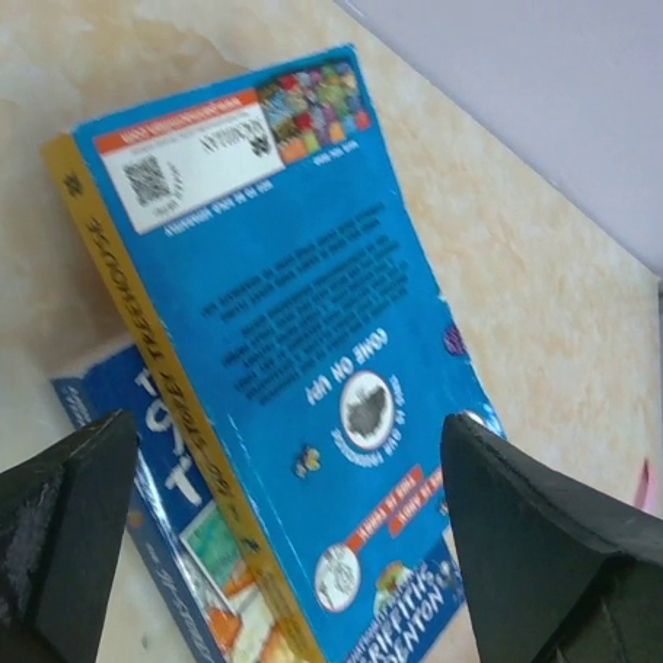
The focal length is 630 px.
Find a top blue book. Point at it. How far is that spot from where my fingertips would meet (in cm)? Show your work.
Where the fingertips would meet: at (284, 431), depth ≈ 14.9 cm
Top blue book: at (229, 185), depth ≈ 20.2 cm
Ahead = object depth - fingertip depth = 20.2 - 14.9 = 5.3 cm
Right of the fingertips ≈ -1.8 cm
Down from the fingertips ≈ -7.2 cm
Distance = √(ahead² + right² + down²) = √(5.3² + (-1.8)² + (-7.2)²) = 9.1 cm
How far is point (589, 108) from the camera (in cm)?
41.2
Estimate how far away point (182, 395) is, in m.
0.195
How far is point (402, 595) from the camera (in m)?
0.286
